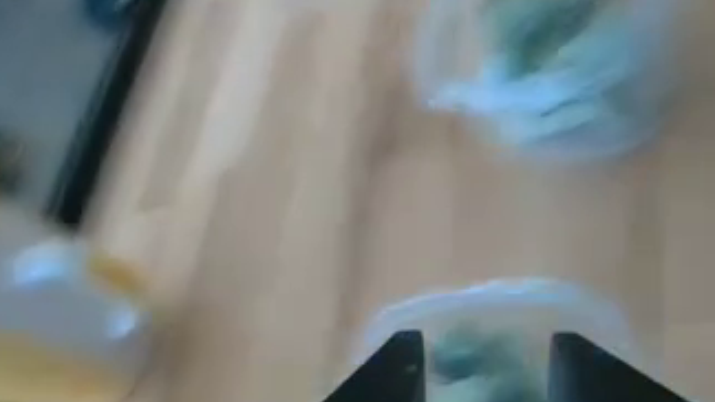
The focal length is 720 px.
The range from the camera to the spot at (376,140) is thirty-three centimetres.
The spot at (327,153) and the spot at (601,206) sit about fifteen centimetres from each other.
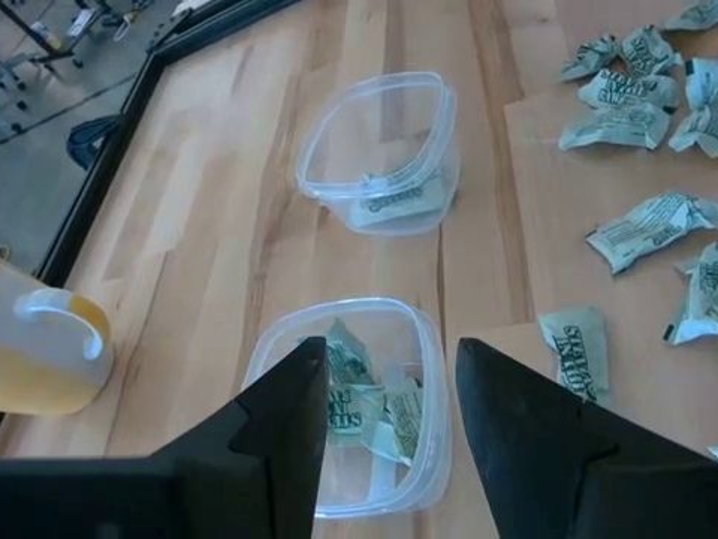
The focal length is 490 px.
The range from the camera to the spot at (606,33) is thirty centimetres.
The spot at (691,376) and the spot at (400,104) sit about twenty-six centimetres from each other.
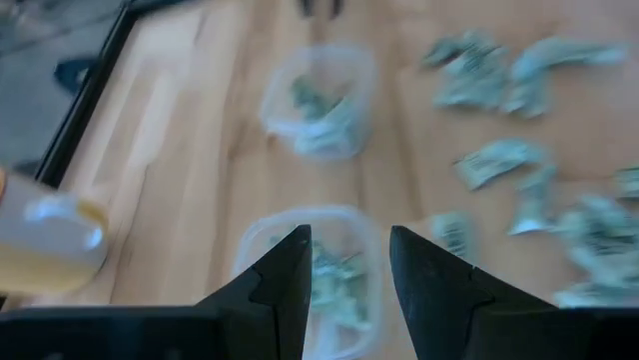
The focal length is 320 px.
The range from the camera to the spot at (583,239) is eighteen centimetres.
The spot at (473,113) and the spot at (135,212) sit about thirty-three centimetres from each other.
